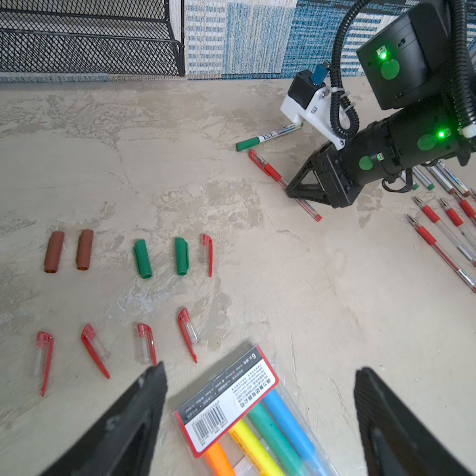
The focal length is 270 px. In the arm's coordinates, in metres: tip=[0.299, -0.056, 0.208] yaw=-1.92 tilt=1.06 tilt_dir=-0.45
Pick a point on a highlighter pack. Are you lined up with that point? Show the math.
Highlighter pack: at (251, 395)
Where the gripper would land if lowered straight down: (221, 406)
Error right in the image ≈ 0.027 m
Error up in the image ≈ 0.008 m
Image right, in the arm's axes = (cos(yaw), sin(yaw)) = (cos(-1.92), sin(-1.92)) = (-0.342, -0.940)
Image up, in the arm's axes = (-sin(yaw), cos(yaw)) = (0.940, -0.342)
Move = error right × image right + error up × image up = 0.027 × (-0.342, -0.940) + 0.008 × (0.940, -0.342) = (-0.002, -0.028) m
Goal = tip + move = (0.299, -0.056) + (-0.002, -0.028) = (0.297, -0.084) m
Distance to move = √((-0.002)² + (-0.028)²) = 0.028 m
Lined up (within 0.02 m)? 0.028 ≥ 0.02, so no
